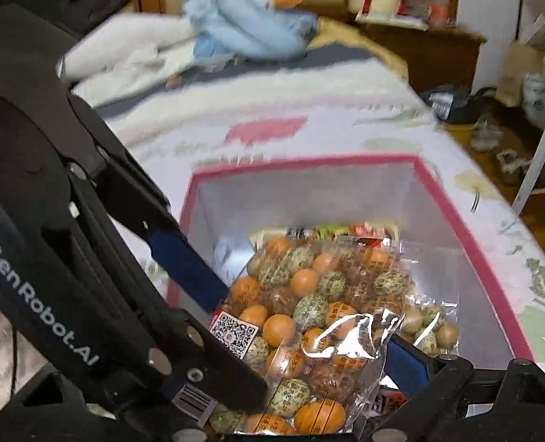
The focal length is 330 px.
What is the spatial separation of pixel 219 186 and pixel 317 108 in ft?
1.308

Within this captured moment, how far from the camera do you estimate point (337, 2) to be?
1.023 metres

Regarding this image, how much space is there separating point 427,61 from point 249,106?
713 mm

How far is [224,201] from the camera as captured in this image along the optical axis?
0.325 metres

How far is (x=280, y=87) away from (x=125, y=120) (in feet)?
1.154

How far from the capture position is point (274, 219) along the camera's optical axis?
347 millimetres

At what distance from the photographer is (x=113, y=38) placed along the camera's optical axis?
81.1cm

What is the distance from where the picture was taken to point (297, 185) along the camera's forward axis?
1.051ft

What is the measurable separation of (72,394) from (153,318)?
1.27 inches

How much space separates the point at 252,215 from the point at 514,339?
0.259 metres

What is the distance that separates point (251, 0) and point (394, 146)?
61.2cm

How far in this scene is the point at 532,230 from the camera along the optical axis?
891mm

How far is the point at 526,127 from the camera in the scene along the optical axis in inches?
48.45

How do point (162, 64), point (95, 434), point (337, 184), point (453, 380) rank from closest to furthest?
point (95, 434) → point (453, 380) → point (337, 184) → point (162, 64)

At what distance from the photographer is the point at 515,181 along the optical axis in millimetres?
1066

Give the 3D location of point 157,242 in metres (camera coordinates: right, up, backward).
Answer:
(-0.059, -0.010, -0.167)

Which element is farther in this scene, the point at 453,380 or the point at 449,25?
the point at 449,25

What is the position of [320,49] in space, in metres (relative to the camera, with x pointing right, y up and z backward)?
(0.133, 0.502, -0.887)

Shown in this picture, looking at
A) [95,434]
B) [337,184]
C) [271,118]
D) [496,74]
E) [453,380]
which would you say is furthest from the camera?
[496,74]

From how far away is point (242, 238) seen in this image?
0.361m

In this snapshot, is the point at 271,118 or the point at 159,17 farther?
the point at 159,17

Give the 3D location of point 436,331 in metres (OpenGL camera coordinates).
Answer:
(0.112, -0.073, -0.204)

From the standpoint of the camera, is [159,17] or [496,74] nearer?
[159,17]
